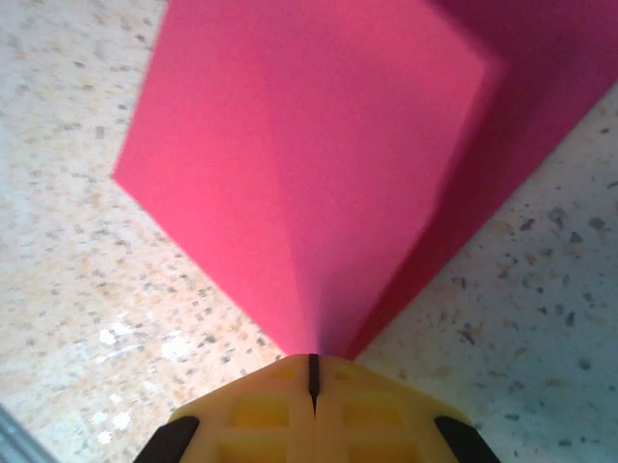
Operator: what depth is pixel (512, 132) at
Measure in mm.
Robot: Maybe 65 millimeters.
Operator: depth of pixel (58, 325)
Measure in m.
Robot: Looks like 0.169 meters.
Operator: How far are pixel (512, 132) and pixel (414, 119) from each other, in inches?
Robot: Best guess: 0.7 inches.
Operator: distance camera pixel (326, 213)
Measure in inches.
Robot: Pixel (326, 213) sits about 3.3 inches away.
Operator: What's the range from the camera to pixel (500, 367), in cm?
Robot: I'd say 7.9 centimeters.
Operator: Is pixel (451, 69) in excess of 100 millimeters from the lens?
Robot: No.
